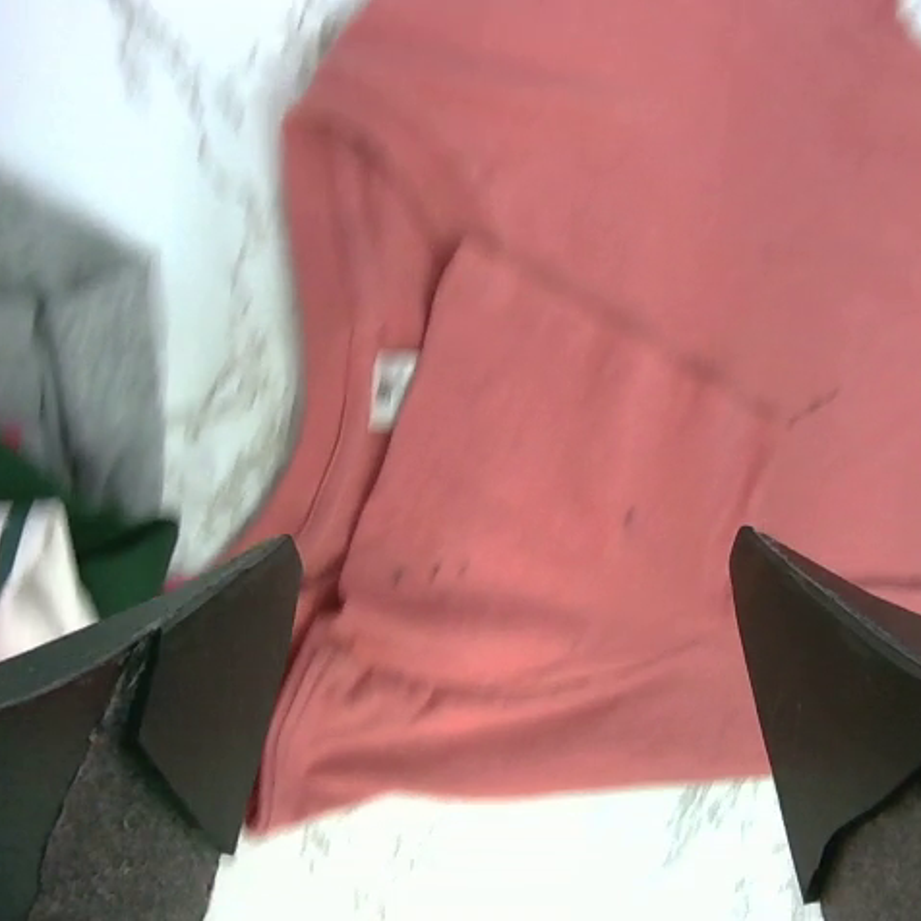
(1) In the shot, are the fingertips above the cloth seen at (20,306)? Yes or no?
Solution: no
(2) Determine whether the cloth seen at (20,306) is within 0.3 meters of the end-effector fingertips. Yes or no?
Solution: yes
